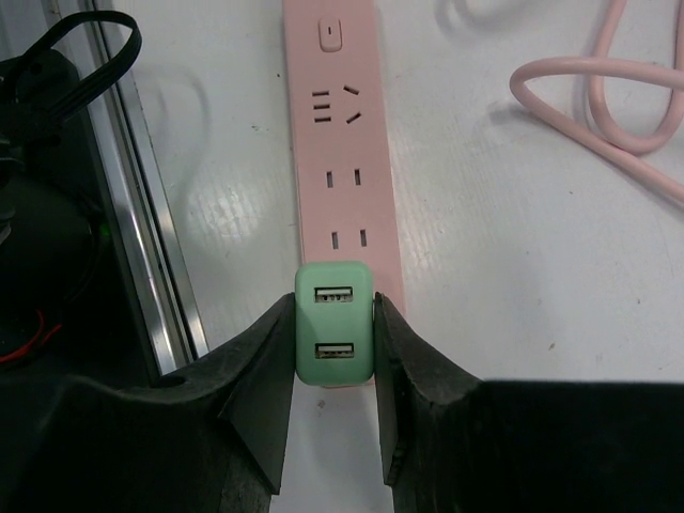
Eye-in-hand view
(1) Need depth of the spot at (67, 202) from the camera. Use cm. A rough figure will do.
Solution: 19 centimeters
(2) Range to the spot at (201, 198)? Use cm. A rough figure will do.
Solution: 22 centimeters
(3) how far away is the spot at (621, 308) from the camera in this shot
Use cm. A rough figure will do.
Solution: 21 centimeters
